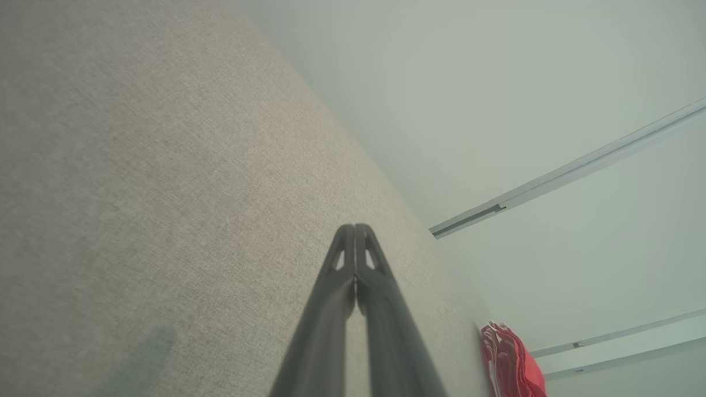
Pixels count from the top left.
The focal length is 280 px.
Input: Work out how much farther pixel (272, 167) lies from the camera than pixel (153, 84) does. Answer in m. Number only.
Output: 0.058
Input: How far are pixel (326, 303) and pixel (153, 84) from each other (m)? Number only.
Output: 0.222
Input: depth of pixel (612, 121)
Answer in m. Number only.
Output: 0.698
Input: How far off is pixel (552, 267) from whoever took this picture (m)? Number only.
Output: 1.010
